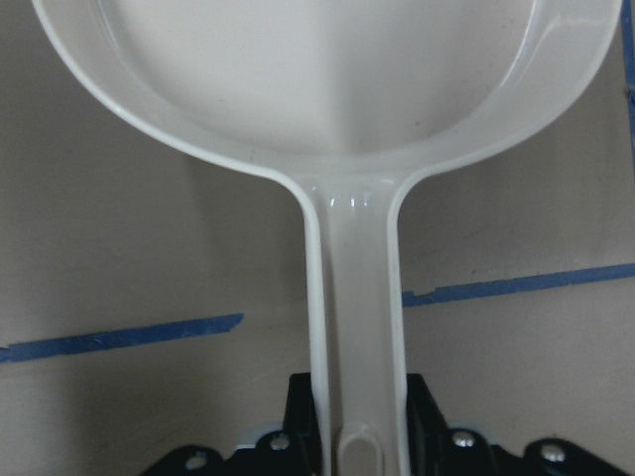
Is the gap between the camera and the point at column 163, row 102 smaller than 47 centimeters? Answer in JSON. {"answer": true}
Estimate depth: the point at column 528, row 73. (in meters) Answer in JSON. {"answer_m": 0.194}
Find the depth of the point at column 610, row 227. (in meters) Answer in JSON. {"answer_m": 0.334}
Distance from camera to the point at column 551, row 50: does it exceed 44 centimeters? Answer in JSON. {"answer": false}
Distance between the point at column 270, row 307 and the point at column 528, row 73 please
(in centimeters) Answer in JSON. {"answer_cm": 18.6}
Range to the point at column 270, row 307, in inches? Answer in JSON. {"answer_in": 11.1}
